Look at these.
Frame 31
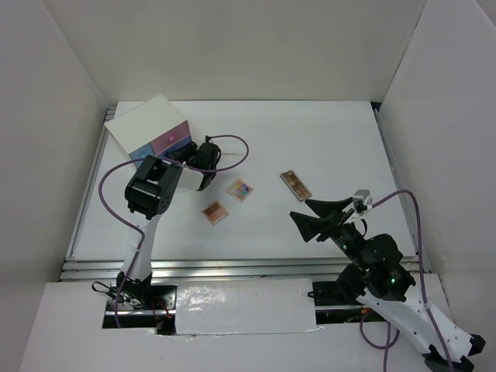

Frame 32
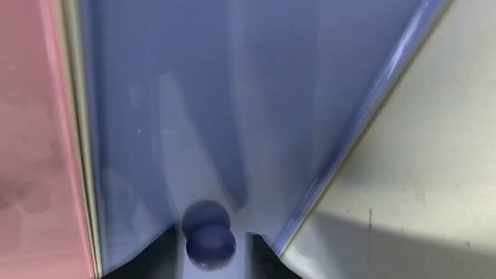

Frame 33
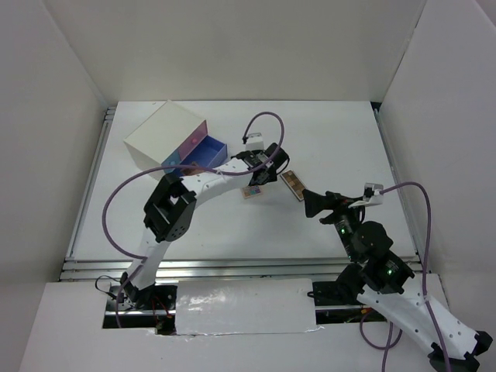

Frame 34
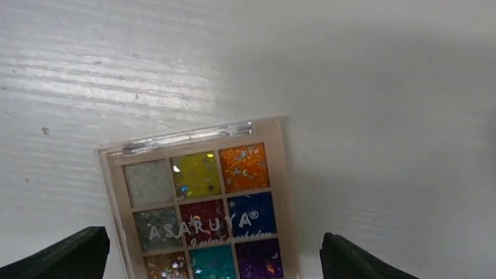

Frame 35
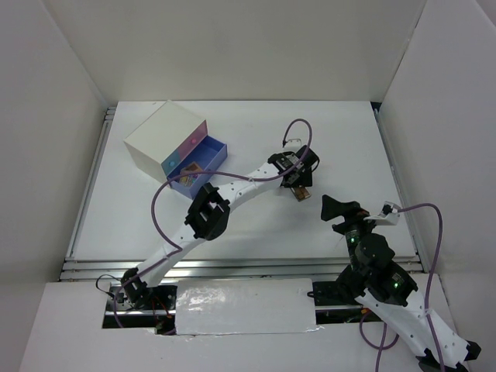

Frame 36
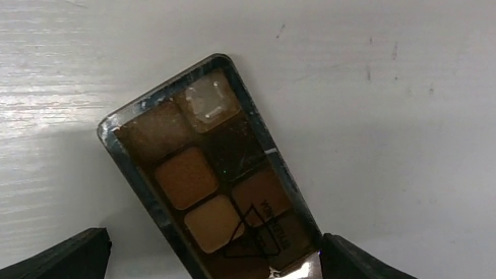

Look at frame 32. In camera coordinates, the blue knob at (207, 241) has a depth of 139 mm.
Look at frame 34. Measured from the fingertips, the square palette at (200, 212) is 16 mm away.
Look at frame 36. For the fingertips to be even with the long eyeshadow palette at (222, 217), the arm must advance 8 mm.
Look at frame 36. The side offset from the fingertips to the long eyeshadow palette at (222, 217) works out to 4 mm right.
